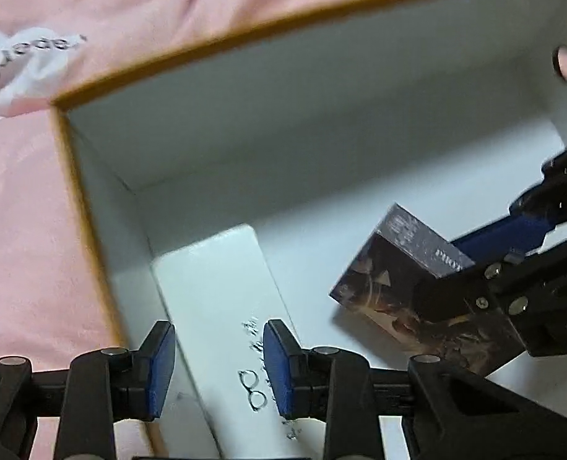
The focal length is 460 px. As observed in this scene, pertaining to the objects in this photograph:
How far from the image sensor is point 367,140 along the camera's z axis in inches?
11.06

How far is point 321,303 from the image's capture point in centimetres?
24.5

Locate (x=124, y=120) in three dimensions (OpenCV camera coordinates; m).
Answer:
(-0.069, -0.048, 0.189)

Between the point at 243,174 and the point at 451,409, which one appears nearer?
the point at 451,409

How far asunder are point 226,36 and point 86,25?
0.838ft

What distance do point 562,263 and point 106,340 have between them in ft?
0.60

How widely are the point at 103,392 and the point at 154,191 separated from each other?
0.20 m

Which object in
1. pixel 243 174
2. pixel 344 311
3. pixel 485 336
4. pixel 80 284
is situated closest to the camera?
pixel 485 336

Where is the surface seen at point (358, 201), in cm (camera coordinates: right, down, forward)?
(4.4, -1.6, 26.8)

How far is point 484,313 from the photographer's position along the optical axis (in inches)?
6.79

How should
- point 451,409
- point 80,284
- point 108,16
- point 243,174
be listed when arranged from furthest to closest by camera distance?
point 108,16
point 243,174
point 80,284
point 451,409

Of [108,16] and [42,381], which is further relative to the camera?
[108,16]

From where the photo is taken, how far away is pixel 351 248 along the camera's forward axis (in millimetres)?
258

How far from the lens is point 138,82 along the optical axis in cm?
16.9

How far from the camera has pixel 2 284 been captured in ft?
0.64

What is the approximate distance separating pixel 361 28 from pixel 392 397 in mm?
157

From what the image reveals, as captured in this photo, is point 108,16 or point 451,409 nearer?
point 451,409

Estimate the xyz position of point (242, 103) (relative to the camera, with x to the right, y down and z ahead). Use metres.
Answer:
(-0.019, -0.061, 0.216)

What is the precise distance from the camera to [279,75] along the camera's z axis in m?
0.20

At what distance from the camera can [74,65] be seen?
1.075 ft

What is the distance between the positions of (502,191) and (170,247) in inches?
8.20

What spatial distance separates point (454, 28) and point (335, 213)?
4.91 inches

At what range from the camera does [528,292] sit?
0.419ft
